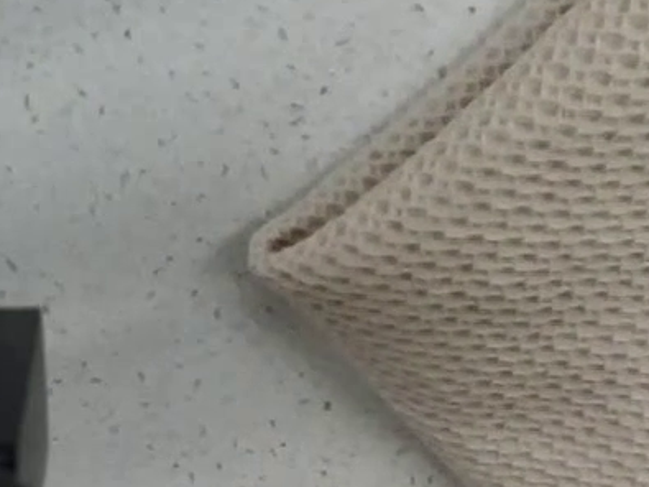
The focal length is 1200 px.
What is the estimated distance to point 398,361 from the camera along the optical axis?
0.967 ft

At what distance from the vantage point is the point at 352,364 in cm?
30.5

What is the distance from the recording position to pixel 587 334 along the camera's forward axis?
0.293 meters

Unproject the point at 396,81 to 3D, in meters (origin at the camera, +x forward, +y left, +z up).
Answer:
(0.294, -0.017, 0.039)

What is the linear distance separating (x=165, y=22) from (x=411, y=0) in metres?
0.058

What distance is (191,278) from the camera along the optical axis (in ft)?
1.027

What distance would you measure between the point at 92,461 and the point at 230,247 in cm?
7.8

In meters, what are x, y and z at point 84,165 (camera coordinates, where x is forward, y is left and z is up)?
(0.295, 0.060, 0.020)

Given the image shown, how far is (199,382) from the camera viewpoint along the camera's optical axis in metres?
0.328

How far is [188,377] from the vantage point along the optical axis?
1.073 ft

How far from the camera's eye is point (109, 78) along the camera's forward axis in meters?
0.285

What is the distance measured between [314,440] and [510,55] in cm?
12.4

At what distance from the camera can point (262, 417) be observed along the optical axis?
1.101ft

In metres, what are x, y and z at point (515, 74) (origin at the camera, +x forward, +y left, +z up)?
(0.261, -0.039, 0.036)

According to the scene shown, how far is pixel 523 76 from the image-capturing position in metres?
0.259

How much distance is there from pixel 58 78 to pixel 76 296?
6.1 centimetres

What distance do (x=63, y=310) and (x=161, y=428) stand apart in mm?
46

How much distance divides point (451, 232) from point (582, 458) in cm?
8.3
